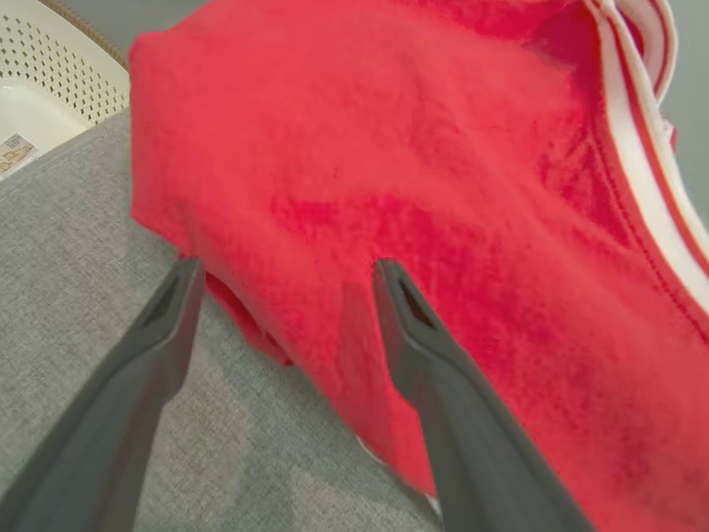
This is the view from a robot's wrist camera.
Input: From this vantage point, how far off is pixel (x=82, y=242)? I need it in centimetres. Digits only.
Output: 15.7
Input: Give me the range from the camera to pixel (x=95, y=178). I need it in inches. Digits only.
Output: 6.8
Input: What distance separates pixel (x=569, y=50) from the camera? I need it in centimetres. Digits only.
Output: 18.8
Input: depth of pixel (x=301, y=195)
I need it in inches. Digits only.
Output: 5.1
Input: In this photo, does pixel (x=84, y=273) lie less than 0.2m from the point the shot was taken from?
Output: Yes
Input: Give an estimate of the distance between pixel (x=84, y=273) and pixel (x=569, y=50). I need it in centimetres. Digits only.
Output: 21.8
